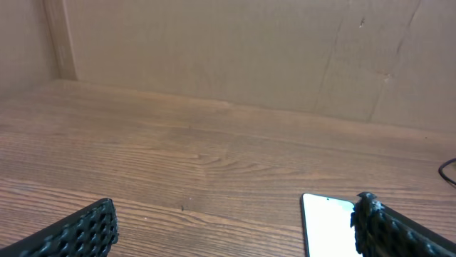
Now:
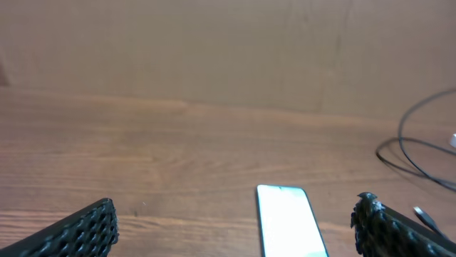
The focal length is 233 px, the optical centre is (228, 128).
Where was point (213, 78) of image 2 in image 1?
[259, 81]
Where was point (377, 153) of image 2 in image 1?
[441, 171]
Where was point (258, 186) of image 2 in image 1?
[304, 195]
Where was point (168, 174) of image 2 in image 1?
[213, 172]
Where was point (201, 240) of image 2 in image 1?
[244, 242]
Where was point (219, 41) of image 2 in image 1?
[268, 43]
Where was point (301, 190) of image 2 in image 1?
[350, 203]
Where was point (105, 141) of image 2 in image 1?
[155, 136]
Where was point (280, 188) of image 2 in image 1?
[327, 199]
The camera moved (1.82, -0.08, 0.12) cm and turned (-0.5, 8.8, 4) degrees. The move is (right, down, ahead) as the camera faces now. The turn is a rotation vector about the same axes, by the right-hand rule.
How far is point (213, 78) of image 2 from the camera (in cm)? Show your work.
Same point in image 1: (259, 81)
Lens distortion: small
Corrected for the turn = (259, 81) rotated by (0.5, -8.8, -4) degrees = (220, 78)
Shift in x = 220 - 213 = 7 px, too small to triangulate
Estimated depth ≈ 60.0 cm
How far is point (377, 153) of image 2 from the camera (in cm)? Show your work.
Same point in image 1: (441, 171)
Lens distortion: small
Corrected for the turn = (441, 171) rotated by (0.5, -8.8, -4) degrees = (385, 152)
Shift in x = 385 - 377 = 8 px, too small to triangulate
Estimated depth ≈ 49.2 cm
